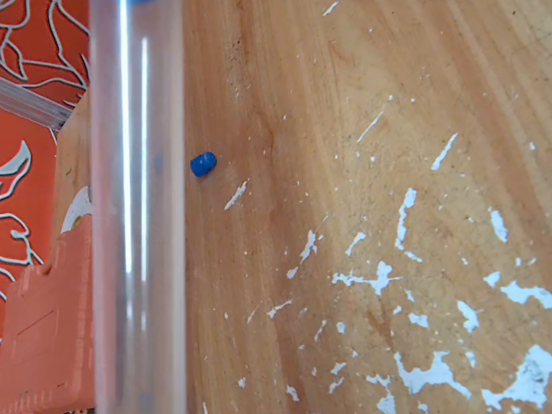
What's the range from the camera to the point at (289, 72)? 37.6 cm.
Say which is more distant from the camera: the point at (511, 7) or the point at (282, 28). The point at (282, 28).
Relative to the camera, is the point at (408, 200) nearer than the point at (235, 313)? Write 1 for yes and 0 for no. 1
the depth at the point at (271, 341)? 30.6 cm.
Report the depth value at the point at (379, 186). 29.0 cm.
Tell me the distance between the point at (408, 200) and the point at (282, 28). 19.1 cm.
